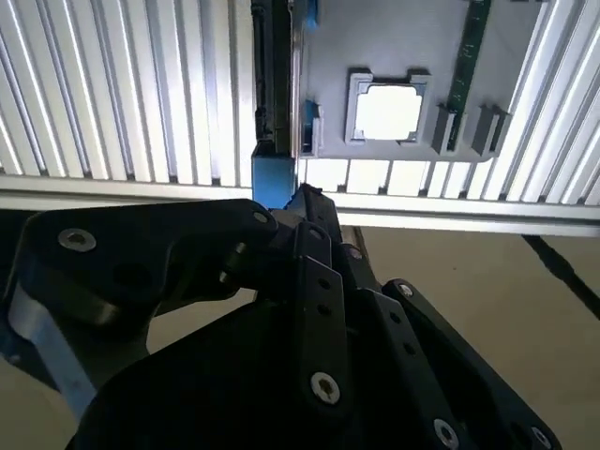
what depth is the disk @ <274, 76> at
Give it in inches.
6.1 in
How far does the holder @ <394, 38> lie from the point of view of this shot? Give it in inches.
10.9 in
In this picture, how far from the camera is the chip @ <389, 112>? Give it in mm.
292 mm
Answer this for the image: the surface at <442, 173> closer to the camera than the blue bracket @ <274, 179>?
no
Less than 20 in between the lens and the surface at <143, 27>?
yes
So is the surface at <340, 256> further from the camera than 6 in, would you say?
no
